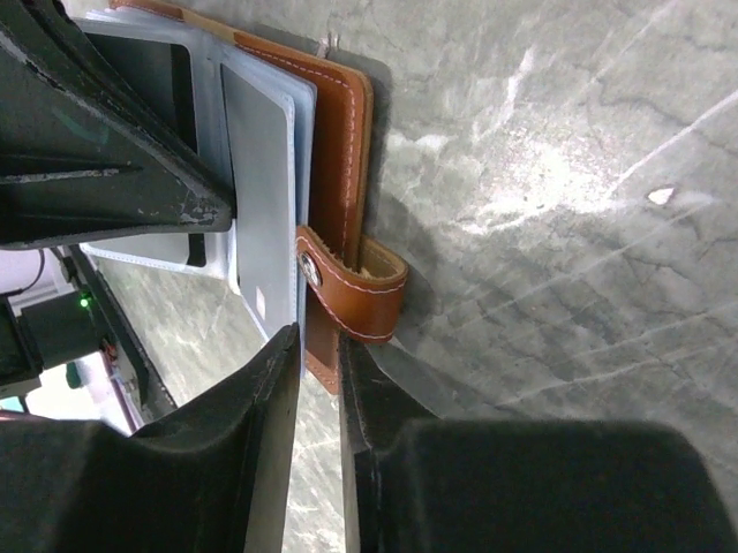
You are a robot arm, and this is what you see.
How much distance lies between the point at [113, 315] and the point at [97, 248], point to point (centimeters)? 26.5
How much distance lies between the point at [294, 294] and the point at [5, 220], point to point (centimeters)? 9.8
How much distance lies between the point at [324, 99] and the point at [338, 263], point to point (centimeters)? 4.0
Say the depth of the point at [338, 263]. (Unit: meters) 0.122
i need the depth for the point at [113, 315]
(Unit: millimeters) 436
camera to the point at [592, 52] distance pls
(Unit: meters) 0.079
